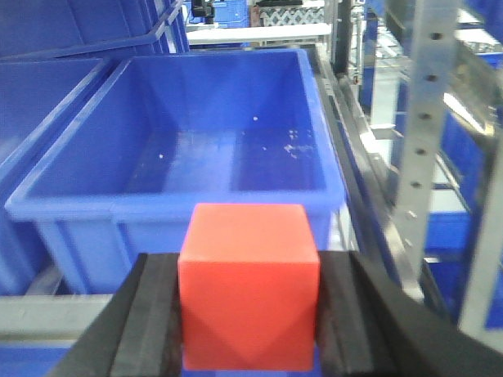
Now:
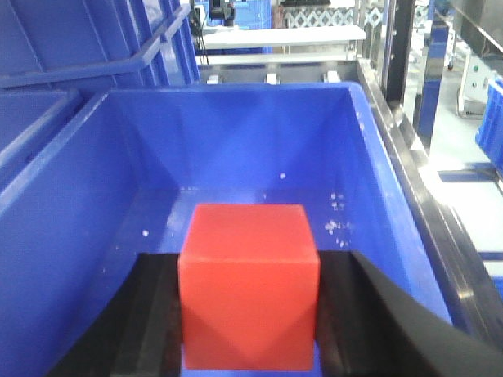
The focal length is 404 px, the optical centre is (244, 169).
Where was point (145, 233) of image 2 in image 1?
[160, 156]
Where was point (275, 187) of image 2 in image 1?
[251, 127]
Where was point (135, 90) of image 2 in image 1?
[150, 56]
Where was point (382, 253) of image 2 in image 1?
[309, 134]
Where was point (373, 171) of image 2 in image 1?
[305, 91]
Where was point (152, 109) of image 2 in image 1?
[162, 70]
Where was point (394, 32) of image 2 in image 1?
[338, 19]
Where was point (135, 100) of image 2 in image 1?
[150, 64]
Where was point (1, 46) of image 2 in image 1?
[54, 26]
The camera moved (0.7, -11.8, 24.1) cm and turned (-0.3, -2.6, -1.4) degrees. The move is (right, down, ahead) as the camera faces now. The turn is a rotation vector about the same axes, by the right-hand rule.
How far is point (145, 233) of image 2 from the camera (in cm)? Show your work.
Same point in image 1: (160, 156)
Lens distortion: small
Without the rotation = (160, 156) rotated by (0.3, 2.6, 1.4) degrees = (179, 152)
Disparity in y = 152 - 233 = -81 px
Pixels from centre = 152 - 169 = -17 px
Depth = (focal length * move down - pixels from centre * move ahead) / disparity = (404 * (-11.8) - (-17) * 24.1) / (-81) = (-4767.2 - (-409.7)) / (-81) = -4357.5 / (-81) = 53.8 cm
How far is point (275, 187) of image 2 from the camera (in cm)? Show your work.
Same point in image 1: (251, 127)
Lens distortion: small
Without the rotation = (251, 127) rotated by (0.3, 2.6, 1.4) degrees = (270, 125)
Disparity in y = 125 - 187 = -62 px
Pixels from centre = 125 - 169 = -44 px
Depth = (focal length * move down - pixels from centre * move ahead) / disparity = (404 * (-11.8) - (-44) * 24.1) / (-62) = (-4767.2 - (-1060.4)) / (-62) = -3706.8 / (-62) = 59.8 cm
